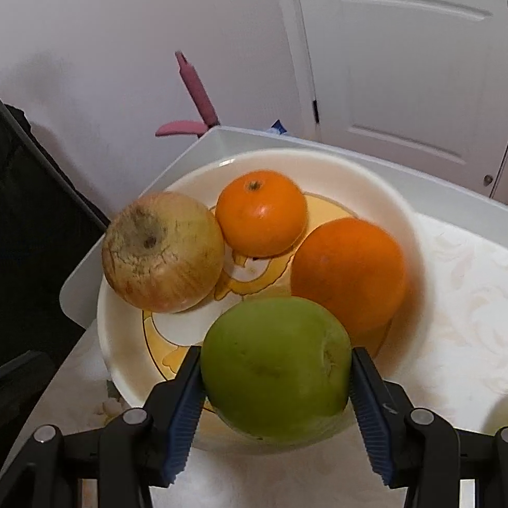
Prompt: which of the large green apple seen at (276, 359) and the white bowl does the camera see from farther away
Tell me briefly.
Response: The white bowl is farther.

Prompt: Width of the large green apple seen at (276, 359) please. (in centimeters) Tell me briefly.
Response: 4.9 centimeters or so.

